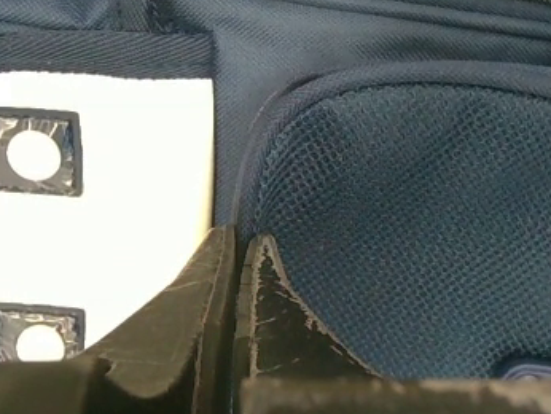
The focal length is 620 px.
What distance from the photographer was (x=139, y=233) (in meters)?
0.166

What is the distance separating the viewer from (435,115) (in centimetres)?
14.2

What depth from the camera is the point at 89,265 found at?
0.168 meters

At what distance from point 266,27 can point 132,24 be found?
0.033 metres

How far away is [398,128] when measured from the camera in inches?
5.59

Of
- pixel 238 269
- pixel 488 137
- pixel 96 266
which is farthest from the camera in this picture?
pixel 96 266

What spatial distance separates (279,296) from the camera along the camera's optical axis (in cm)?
10.2

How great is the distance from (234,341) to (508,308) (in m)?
0.097

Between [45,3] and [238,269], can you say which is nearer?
[238,269]

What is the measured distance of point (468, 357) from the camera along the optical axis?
0.163 metres

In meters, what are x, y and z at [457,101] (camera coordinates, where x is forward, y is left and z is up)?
(0.141, -0.042, 0.024)

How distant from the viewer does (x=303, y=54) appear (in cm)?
15.3

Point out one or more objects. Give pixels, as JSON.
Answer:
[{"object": "mesh pocket", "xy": [457, 187]}]

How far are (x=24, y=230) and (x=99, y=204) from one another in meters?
0.021

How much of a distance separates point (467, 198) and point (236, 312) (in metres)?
0.078

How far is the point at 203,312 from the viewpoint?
94 millimetres

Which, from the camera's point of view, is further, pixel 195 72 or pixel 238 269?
pixel 195 72

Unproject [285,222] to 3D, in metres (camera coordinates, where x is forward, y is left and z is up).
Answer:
(0.147, -0.002, -0.003)
